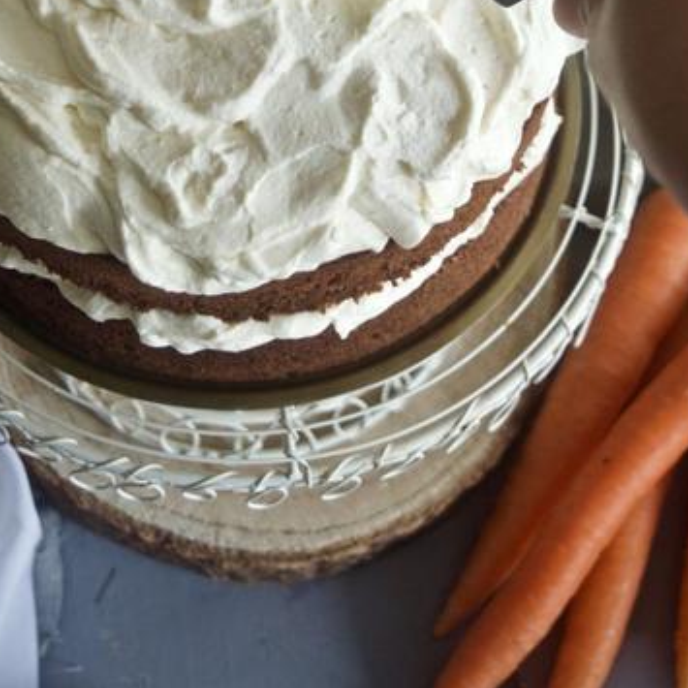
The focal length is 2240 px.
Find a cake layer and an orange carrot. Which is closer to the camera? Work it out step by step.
Cake layer: at (229, 305), depth: about 63.2 cm
Orange carrot: at (590, 392), depth: about 78.3 cm
Compare the depths: 63.2 < 78.3
Closer to the camera: cake layer
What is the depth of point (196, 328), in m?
0.64
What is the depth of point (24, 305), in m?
0.68
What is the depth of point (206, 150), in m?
0.60
